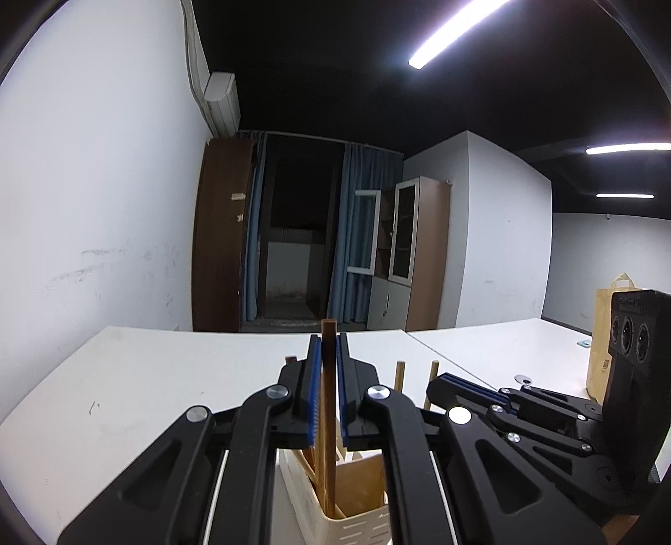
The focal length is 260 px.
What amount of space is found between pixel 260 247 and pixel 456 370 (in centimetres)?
303.4

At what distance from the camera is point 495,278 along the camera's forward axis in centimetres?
227.9

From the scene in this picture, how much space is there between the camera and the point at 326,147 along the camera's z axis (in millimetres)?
3243

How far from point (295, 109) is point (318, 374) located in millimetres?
3211

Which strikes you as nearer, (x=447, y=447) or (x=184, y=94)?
(x=447, y=447)

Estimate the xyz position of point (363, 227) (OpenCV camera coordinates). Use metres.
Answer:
(0.396, -0.703, 3.331)

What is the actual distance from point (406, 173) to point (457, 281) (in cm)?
179.8

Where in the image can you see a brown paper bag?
[603,335]

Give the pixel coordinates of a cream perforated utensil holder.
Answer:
(356, 526)

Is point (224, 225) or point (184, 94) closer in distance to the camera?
point (184, 94)

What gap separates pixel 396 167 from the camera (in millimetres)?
3359

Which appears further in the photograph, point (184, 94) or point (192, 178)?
point (192, 178)

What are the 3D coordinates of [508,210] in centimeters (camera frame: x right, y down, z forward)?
(186.3, -75.2, 220.6)

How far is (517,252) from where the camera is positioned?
2.30m

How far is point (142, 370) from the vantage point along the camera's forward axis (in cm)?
49.5

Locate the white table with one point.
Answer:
(146,398)

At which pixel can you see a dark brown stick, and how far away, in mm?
(328,419), 119 mm

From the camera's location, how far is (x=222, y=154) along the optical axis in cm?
204.7

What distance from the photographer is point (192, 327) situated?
2.16 m

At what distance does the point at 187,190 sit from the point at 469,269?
2572mm

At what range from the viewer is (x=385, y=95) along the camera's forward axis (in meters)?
2.14
